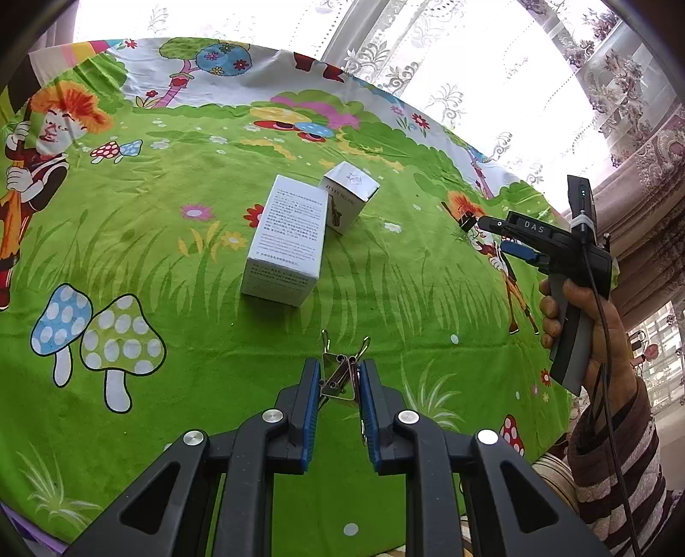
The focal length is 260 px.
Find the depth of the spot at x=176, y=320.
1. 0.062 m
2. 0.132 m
2
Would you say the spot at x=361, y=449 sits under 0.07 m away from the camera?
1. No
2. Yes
1
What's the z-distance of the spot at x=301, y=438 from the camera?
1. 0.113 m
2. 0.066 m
2
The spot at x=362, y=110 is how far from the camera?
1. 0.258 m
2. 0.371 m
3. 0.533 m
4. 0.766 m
2
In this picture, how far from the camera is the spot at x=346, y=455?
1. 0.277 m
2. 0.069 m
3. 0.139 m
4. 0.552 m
3
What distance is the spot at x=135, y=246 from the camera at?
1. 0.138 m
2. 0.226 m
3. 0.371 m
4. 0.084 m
1
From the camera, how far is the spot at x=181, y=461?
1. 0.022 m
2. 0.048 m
2
